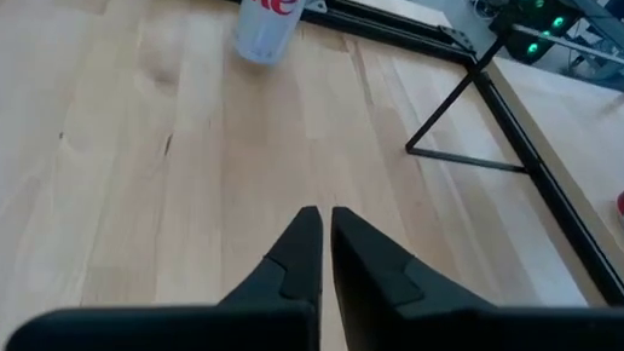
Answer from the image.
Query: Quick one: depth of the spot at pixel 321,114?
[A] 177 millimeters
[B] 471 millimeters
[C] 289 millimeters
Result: [B]
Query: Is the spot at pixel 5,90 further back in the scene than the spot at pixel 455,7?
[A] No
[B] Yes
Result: [A]
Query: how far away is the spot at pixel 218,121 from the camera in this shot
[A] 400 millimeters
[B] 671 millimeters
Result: [A]
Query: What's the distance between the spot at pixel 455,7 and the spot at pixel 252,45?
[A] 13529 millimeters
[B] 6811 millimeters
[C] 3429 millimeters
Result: [C]
